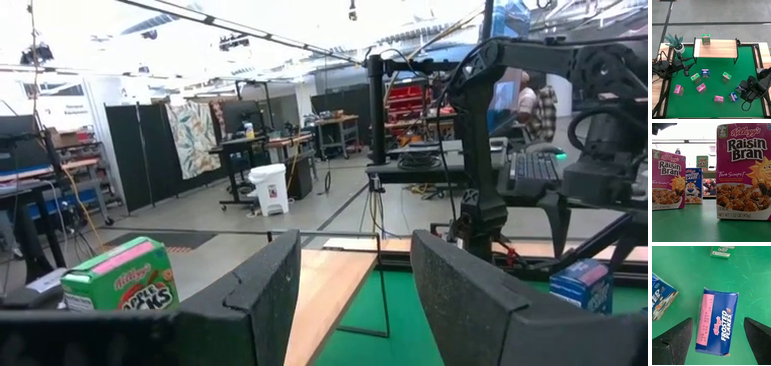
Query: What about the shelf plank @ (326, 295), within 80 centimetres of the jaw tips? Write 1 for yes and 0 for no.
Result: 1
